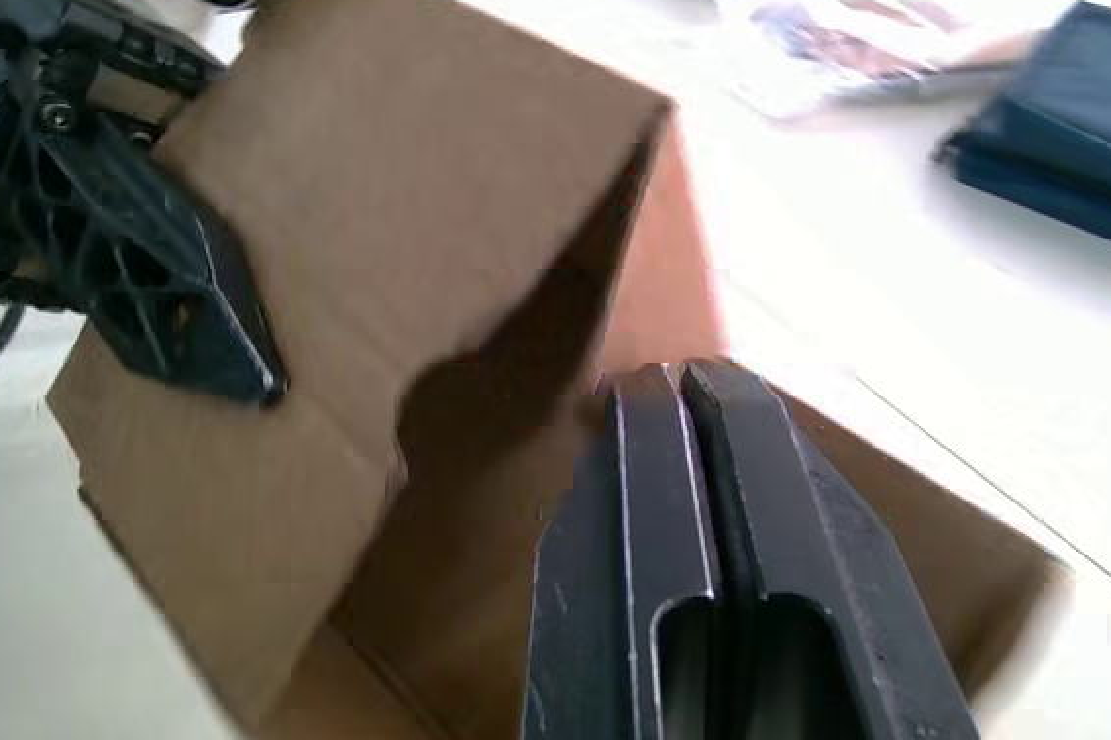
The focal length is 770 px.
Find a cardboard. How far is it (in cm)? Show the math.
Location: (454, 197)
Endpoints: (218, 695), (543, 43)
Span in pixels = sqrt((543 - 218)^2 + (695 - 43)^2) = 729 px
True span: about 9.1 cm
Distance = focal length * true span / span in pixels = 770 * 9.1 / 729 = 9.6 cm
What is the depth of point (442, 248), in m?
0.097
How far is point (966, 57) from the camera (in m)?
0.509
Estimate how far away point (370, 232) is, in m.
0.103
